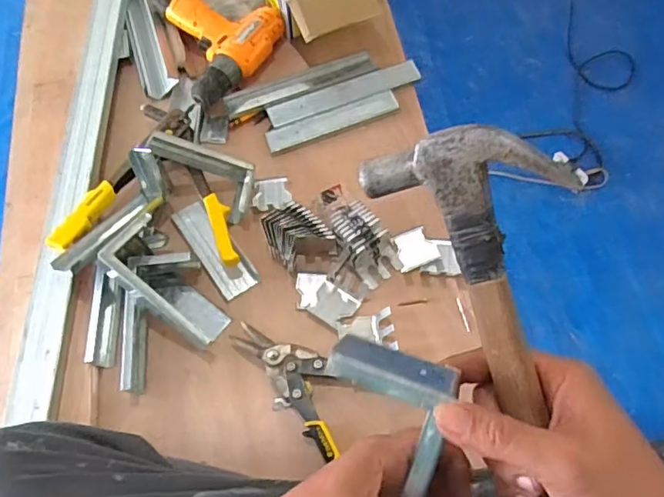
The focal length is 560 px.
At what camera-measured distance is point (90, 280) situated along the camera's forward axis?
0.679m

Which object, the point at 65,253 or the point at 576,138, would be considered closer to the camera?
the point at 65,253

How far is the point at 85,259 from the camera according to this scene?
2.150 feet

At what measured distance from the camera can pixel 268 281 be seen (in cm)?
70.2

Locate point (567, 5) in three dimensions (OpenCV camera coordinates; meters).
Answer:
(0.739, -0.766, 1.748)

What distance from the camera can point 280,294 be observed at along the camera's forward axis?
2.268ft

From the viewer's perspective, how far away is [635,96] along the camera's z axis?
5.491 ft

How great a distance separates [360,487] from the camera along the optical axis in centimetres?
33.7

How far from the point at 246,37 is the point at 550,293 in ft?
3.474

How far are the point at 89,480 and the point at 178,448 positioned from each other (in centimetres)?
16.7

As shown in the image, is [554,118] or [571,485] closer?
[571,485]

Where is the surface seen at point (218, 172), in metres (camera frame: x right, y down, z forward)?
(-0.156, -0.104, 0.765)

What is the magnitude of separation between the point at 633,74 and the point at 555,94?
23.6 cm

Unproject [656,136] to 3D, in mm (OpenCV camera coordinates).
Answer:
(942, -325, 1614)

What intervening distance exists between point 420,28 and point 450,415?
6.174ft

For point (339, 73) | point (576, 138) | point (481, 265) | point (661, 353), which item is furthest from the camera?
point (576, 138)

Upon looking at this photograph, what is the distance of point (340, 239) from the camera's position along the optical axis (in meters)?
0.668

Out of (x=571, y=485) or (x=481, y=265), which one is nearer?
(x=571, y=485)

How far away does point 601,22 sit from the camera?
1.737 m

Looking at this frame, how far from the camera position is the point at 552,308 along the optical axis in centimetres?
140.8

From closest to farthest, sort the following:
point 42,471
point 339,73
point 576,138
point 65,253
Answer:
point 42,471
point 65,253
point 339,73
point 576,138

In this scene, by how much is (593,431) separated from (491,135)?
15.7 cm

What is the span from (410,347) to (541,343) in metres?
0.872
